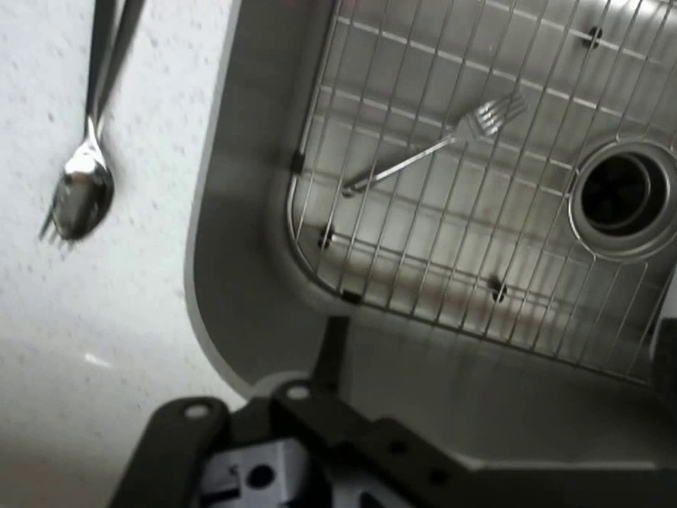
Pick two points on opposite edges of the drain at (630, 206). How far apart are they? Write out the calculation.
Actual size ~ 12.2 cm
Opposite edges: (630, 140), (630, 259)
Size in pixels = 259 - 140 = 119 px
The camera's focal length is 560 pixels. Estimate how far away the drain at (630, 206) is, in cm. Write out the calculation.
Depth = focal length * actual size / size in pixels = 560 * 12.2 / 119 = 57.4 cm
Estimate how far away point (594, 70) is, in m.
0.531
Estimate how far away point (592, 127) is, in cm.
54.9
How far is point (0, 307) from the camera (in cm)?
35.8
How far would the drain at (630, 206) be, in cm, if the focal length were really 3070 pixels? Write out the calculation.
Depth = focal length * actual size / size in pixels = 3070 * 12.2 / 119 = 314.7 cm
